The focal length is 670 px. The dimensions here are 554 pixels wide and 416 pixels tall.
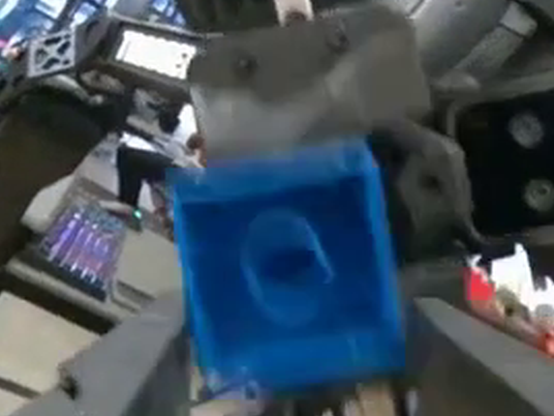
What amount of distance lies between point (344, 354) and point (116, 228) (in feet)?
4.586

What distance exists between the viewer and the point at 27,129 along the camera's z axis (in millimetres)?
493

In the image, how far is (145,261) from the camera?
1.406 metres

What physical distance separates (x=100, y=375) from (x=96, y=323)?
106.2 centimetres

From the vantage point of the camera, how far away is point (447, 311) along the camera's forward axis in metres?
0.098

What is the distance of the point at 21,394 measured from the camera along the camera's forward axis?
2450 mm

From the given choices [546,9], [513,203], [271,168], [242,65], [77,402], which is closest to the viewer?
[77,402]

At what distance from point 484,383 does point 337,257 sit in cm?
3.1

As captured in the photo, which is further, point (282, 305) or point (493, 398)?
point (282, 305)

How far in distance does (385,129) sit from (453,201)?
0.038 m

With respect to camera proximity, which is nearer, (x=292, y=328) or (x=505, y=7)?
(x=292, y=328)

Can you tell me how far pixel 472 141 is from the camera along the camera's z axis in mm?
210

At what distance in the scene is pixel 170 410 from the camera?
0.080 m

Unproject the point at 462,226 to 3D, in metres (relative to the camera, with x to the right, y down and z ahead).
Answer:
(0.056, 0.006, 0.206)

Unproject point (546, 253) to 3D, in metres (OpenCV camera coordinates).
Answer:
(0.081, 0.014, 0.204)

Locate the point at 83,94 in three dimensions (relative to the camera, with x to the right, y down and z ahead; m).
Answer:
(-0.145, -0.085, 0.497)

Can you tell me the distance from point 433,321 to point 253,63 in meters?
0.094

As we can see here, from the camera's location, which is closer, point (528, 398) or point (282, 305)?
point (528, 398)

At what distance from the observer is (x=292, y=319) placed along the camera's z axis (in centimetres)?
10.5

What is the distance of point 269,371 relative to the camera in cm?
10.6

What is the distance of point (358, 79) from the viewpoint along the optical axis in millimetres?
172

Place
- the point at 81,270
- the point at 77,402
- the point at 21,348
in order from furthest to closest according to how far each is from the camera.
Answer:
the point at 21,348, the point at 81,270, the point at 77,402

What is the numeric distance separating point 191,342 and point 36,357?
112.81 inches
